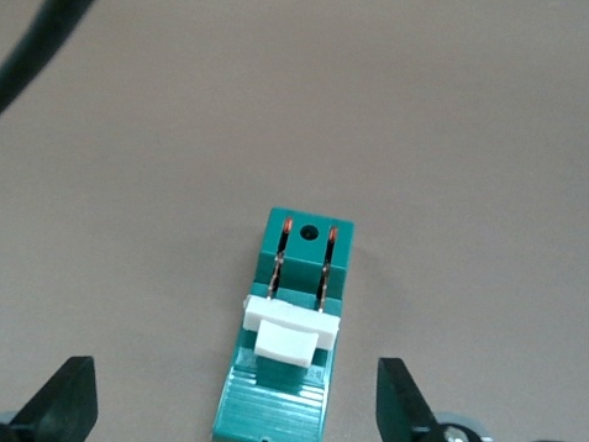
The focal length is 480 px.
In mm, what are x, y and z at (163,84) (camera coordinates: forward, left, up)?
(350, 98, 102)

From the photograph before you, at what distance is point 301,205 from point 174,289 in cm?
9.0

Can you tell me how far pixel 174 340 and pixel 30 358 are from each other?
69 mm

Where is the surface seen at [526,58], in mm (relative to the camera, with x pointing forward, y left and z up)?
(396, -191, 134)

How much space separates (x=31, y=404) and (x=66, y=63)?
0.311 m

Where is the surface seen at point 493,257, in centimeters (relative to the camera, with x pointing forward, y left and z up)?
(27.8, -11.4, -2.1)

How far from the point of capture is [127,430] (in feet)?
0.691

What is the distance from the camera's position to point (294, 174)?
1.003 feet

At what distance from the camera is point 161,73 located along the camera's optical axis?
35.8cm

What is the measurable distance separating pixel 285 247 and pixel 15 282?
15.0cm

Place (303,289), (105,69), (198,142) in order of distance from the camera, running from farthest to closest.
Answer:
(105,69), (198,142), (303,289)

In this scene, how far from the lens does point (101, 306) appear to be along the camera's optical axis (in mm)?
244

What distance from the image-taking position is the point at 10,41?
0.370 m

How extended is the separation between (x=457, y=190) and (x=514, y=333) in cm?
9.6

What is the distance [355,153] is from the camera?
32.0cm

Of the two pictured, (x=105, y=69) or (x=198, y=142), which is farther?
(x=105, y=69)

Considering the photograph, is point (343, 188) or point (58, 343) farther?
point (343, 188)

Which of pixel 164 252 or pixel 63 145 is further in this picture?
pixel 63 145

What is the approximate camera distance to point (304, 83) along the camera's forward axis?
14.17 inches

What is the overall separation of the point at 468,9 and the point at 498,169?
0.656ft

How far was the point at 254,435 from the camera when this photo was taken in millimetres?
188

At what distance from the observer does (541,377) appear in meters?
0.238

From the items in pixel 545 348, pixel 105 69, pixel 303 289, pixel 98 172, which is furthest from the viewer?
pixel 105 69
